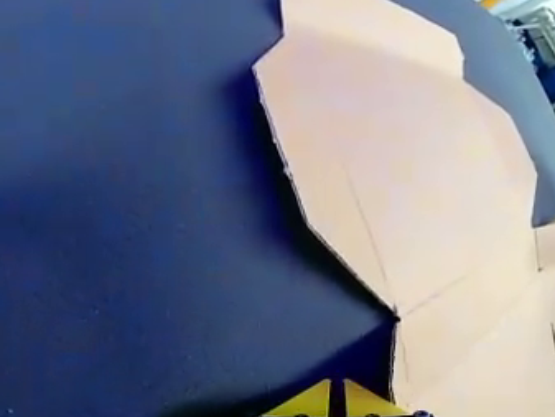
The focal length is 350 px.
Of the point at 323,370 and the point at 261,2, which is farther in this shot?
the point at 261,2

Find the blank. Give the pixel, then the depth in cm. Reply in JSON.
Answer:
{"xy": [419, 183], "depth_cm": 15.9}

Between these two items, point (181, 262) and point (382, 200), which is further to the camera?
point (382, 200)

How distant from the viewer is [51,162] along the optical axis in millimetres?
87

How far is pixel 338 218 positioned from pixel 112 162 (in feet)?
0.25

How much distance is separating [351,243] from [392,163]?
2.14 inches

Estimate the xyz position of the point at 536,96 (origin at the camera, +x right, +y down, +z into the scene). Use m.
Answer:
(0.418, -0.208, 0.445)

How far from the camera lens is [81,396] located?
0.07 metres

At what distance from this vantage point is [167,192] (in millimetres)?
102

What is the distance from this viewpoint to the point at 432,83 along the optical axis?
210 mm

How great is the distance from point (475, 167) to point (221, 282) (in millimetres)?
180

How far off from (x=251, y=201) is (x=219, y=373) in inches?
2.17

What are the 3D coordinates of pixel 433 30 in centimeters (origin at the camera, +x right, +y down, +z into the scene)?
(11.1, -14.1, 22.2)

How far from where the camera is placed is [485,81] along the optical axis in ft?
0.96

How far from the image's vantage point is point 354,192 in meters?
0.13

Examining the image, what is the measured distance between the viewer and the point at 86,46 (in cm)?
10.3

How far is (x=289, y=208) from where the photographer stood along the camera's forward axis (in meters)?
0.12

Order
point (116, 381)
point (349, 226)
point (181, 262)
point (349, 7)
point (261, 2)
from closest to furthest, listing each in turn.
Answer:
point (116, 381)
point (181, 262)
point (349, 226)
point (261, 2)
point (349, 7)
